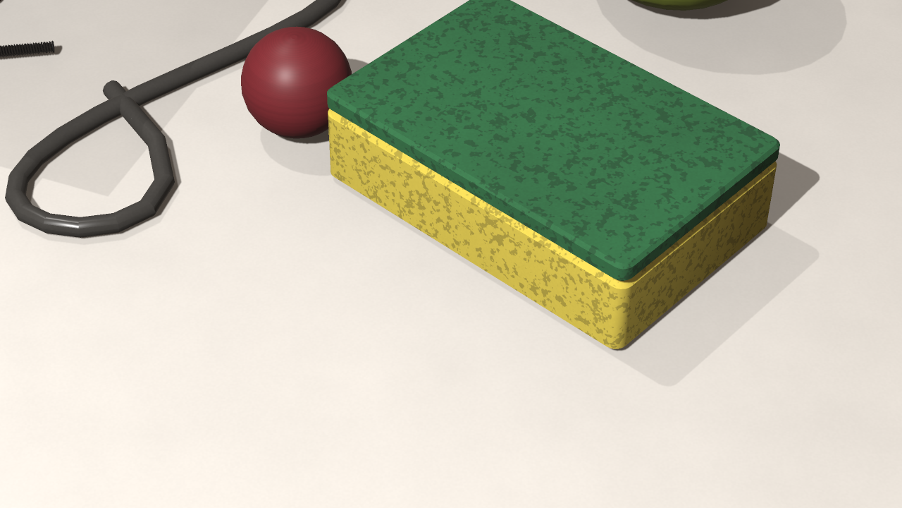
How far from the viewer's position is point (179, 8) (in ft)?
1.957

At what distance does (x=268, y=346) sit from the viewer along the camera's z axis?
0.483 meters

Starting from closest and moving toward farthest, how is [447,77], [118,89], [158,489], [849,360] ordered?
[158,489], [849,360], [447,77], [118,89]

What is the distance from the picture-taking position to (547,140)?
49.8 cm

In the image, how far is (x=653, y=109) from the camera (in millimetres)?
508

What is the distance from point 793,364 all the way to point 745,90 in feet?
0.386

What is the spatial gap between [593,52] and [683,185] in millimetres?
62

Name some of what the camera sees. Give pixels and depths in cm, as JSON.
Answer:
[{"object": "ball", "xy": [292, 80], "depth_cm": 52.4}]

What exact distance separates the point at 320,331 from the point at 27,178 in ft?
0.345

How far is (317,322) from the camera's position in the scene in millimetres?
490

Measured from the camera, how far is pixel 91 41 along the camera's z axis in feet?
1.911

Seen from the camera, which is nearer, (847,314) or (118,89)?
(847,314)

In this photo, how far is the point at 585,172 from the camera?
19.20 inches

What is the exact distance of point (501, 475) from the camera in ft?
1.481

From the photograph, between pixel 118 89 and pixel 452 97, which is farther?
pixel 118 89

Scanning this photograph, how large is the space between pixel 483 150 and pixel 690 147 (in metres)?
0.056

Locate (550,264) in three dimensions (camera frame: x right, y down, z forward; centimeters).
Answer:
(2.6, 0.3, 48.1)

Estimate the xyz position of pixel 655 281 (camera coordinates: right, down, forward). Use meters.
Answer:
(0.053, 0.007, 0.477)
